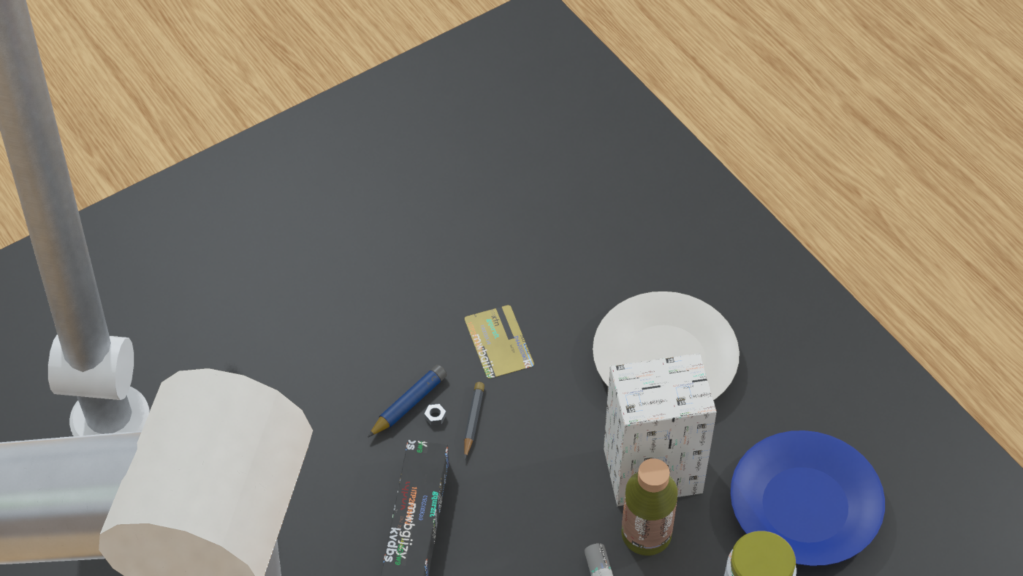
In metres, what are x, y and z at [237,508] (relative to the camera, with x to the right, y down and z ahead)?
(-0.169, 0.136, 1.091)

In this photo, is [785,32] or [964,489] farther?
[785,32]

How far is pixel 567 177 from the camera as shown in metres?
2.09

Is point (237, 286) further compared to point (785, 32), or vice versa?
point (785, 32)

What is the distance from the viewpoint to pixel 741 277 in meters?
2.00

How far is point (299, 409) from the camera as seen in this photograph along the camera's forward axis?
115.2 cm

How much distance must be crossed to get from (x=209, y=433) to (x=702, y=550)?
80.7 cm

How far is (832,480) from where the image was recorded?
184.0 centimetres

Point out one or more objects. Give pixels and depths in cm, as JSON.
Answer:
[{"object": "card", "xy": [499, 341], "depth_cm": 194.9}, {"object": "box", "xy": [659, 421], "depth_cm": 170.5}]

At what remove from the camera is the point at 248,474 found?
1.10 meters

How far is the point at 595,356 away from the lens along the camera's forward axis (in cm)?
191.5

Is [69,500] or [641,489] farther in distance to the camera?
[641,489]

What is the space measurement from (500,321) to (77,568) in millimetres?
522

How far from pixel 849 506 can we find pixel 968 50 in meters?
1.78

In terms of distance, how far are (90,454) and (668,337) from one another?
922 mm

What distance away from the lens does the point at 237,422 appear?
1117 mm

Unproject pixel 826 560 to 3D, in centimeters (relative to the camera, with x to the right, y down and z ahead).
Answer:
(31.5, 27.2, 176.8)

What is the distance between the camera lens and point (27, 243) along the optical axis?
2033 mm
